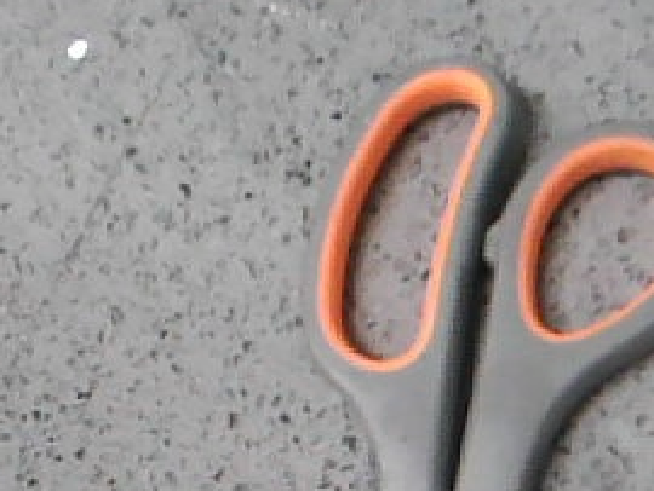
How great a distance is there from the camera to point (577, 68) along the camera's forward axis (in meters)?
0.250

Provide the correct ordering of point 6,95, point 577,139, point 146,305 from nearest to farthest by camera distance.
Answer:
point 577,139 → point 146,305 → point 6,95

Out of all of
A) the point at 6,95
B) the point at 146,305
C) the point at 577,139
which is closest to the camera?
the point at 577,139

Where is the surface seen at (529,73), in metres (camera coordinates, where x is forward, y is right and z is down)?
(0.252, 0.042, -0.036)

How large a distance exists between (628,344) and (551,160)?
40mm

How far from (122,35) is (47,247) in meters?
0.056

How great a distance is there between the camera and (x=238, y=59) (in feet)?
0.892

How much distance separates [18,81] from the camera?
0.284 metres

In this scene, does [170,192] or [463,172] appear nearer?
[463,172]

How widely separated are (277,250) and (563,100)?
6.6 centimetres

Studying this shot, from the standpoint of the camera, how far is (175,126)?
268mm

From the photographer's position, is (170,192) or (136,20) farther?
(136,20)

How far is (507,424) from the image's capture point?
21.0 centimetres

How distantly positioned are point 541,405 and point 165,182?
10.0cm

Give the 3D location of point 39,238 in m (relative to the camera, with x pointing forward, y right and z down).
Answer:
(0.263, -0.064, -0.002)

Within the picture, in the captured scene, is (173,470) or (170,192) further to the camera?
(170,192)

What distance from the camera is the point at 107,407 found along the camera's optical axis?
0.242 m

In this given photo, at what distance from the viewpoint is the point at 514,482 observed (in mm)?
206

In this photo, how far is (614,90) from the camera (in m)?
0.246

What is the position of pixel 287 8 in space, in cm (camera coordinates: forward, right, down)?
(27.5, -0.9, -5.4)

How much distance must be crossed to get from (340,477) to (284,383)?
0.023 meters

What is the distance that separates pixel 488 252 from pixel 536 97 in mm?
41

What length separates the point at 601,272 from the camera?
0.750ft
